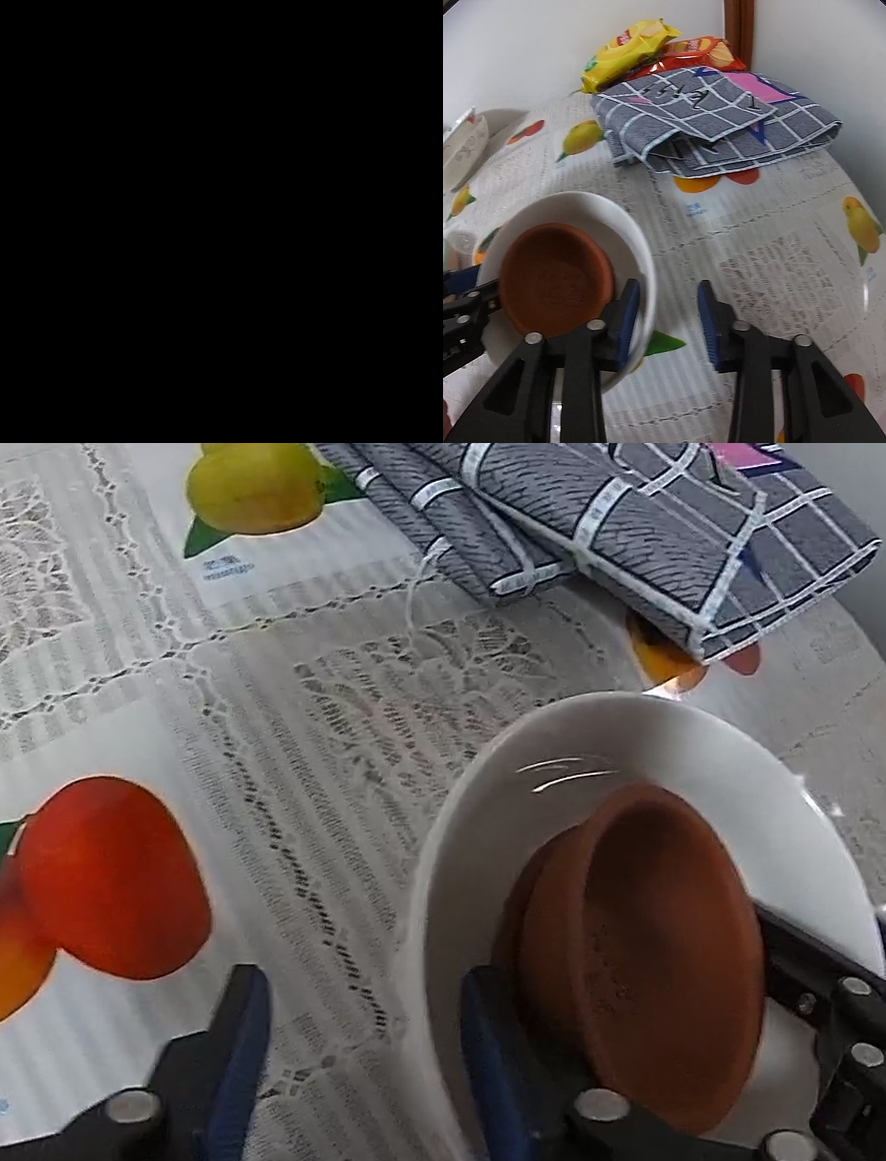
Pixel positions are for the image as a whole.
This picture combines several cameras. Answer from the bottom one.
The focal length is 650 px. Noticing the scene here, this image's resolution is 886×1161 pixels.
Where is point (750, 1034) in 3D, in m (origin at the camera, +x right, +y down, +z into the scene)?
(0.068, 0.049, 0.123)

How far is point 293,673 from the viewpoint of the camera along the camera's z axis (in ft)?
0.59

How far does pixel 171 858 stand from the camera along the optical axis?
0.15 meters

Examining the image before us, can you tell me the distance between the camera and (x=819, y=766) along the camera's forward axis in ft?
0.79

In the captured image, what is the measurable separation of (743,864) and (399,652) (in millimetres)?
116

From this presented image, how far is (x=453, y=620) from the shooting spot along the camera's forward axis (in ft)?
0.68

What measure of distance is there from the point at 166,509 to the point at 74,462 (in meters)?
0.05

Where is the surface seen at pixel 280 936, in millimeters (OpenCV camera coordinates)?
(-38, 32, 147)

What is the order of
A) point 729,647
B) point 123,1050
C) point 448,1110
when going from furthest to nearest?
point 729,647
point 123,1050
point 448,1110

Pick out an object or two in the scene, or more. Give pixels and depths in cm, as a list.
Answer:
- folded grey checked cloth [587,479]: 17.7 cm
- small brown clay dish [649,931]: 13.3 cm
- fruit-print tablecloth [122,679]: 16.3 cm
- white bowl [649,763]: 14.5 cm

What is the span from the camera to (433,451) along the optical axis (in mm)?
192

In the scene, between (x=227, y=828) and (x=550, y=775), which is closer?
(x=550, y=775)

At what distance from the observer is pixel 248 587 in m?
0.19

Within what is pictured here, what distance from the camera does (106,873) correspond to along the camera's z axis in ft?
0.46

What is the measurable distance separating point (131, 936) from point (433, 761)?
3.67 inches

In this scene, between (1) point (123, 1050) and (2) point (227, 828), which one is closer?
(1) point (123, 1050)

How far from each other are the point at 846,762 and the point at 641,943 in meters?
0.19

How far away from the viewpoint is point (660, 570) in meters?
0.17
